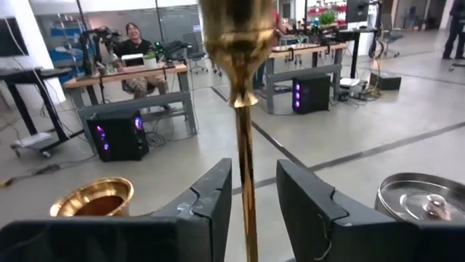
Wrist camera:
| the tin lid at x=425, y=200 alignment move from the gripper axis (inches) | right 6, down 2 |
